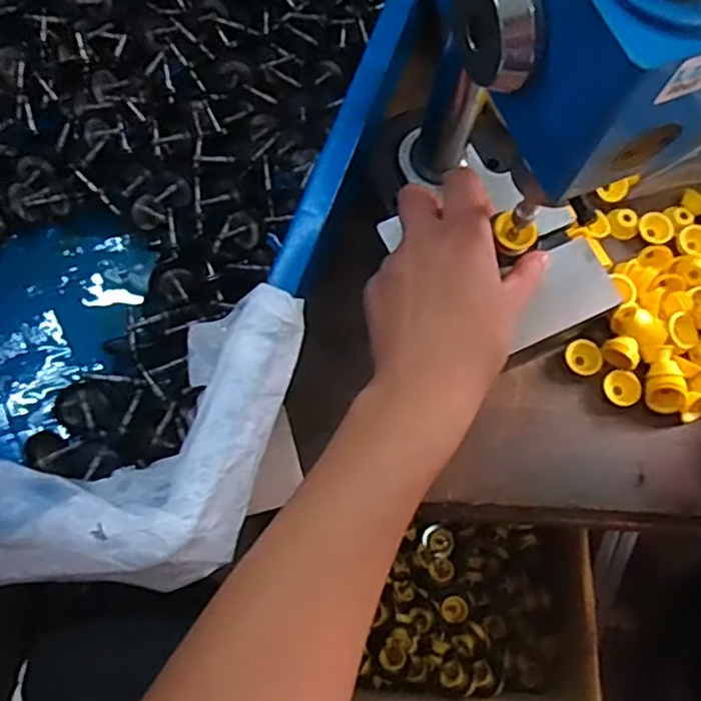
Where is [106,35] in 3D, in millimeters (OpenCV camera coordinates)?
(-175, -226, 478)

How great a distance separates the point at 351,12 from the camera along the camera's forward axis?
0.500m

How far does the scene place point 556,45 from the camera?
23.5 centimetres

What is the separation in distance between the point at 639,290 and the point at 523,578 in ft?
1.137

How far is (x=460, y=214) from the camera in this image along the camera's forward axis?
34.3cm

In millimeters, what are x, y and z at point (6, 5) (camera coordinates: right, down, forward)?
(-245, -245, 474)

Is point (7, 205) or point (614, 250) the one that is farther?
point (614, 250)

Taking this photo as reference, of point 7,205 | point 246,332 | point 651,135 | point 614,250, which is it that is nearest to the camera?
point 651,135

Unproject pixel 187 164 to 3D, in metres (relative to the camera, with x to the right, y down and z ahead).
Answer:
(-0.111, -0.126, 0.453)

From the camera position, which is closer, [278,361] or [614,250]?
[278,361]

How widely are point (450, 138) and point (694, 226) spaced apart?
0.658 feet

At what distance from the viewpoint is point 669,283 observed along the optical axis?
0.472 meters

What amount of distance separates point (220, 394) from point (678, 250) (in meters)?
0.360

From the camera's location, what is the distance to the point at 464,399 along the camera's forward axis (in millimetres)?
310

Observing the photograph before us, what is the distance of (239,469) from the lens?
30.7 centimetres

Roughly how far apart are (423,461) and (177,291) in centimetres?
20.8

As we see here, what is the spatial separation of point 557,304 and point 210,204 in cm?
23.6

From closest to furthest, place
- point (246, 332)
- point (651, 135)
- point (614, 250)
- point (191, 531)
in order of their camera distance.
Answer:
point (651, 135), point (191, 531), point (246, 332), point (614, 250)

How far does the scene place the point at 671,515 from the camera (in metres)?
0.429

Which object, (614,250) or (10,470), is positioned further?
(614,250)

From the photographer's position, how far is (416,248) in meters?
0.343

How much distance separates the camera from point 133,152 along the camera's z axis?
45.4 centimetres

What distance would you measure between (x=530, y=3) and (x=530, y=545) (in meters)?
0.570
